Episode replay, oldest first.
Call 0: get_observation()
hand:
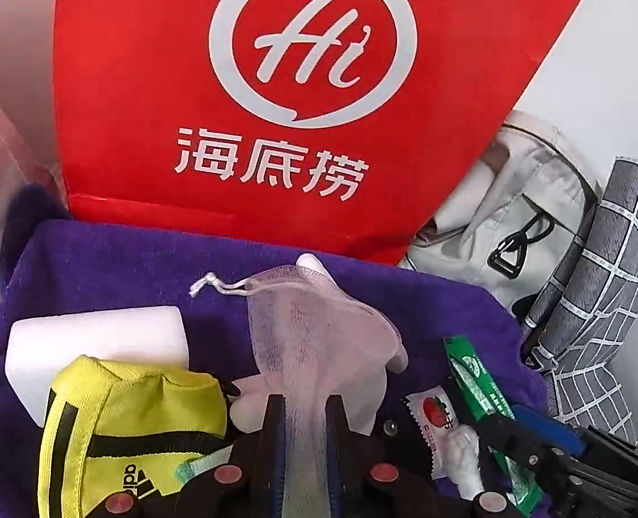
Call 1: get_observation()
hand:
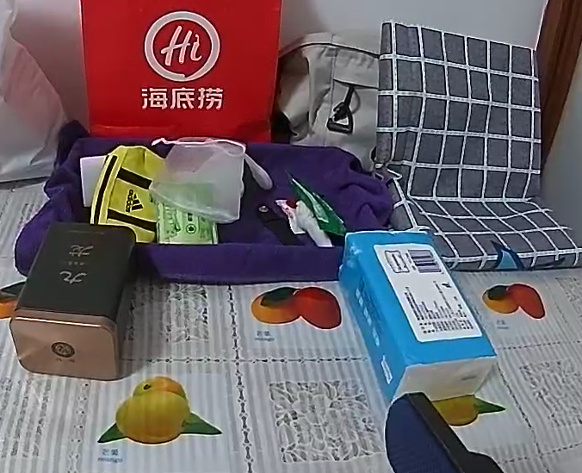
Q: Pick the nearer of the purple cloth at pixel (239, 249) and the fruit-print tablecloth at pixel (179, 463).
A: The fruit-print tablecloth
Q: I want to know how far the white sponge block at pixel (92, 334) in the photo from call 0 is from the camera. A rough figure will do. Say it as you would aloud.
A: Twelve centimetres
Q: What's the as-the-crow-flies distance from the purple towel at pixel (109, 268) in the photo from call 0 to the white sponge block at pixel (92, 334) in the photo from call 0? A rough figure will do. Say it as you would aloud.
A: Seven centimetres
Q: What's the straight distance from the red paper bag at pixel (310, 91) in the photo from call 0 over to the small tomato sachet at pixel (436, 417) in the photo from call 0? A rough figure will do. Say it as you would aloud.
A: Twenty centimetres
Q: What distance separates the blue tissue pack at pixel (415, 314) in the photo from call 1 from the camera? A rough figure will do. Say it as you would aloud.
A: Forty-two centimetres
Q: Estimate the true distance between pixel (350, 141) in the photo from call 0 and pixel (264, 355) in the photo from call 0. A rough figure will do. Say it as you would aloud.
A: Eleven centimetres
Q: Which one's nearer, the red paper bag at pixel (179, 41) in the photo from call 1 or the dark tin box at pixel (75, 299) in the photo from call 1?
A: The dark tin box
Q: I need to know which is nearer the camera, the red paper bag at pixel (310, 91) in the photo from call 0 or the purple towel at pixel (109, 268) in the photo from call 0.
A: The red paper bag
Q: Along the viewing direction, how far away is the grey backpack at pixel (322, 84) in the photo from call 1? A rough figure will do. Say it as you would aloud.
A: Sixty-six centimetres
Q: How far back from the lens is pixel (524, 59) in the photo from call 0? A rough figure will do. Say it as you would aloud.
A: Fourteen centimetres
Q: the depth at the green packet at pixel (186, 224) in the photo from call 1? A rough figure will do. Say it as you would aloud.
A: Forty-nine centimetres
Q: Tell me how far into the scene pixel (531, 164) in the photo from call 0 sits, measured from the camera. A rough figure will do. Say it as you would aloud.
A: Twenty-two centimetres
